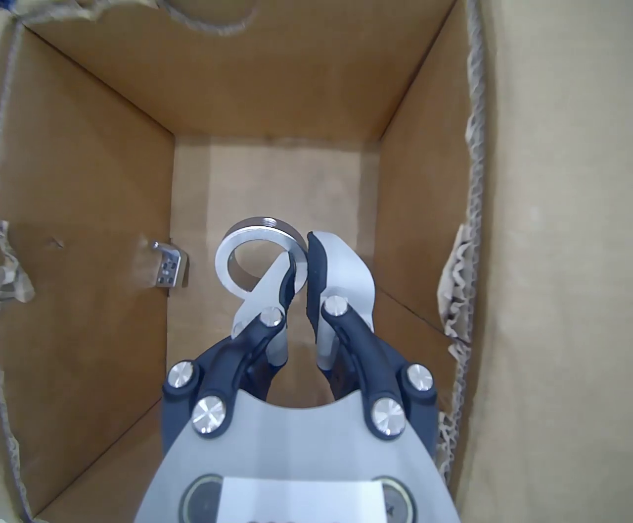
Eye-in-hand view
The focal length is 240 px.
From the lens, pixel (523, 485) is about 6.9 centimeters away.
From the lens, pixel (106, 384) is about 18.2 centimeters away.
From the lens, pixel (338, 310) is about 8.4 centimeters away.
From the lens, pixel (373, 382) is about 6.4 centimeters away.
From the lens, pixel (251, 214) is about 24.6 centimeters away.
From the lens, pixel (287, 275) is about 11.1 centimeters away.
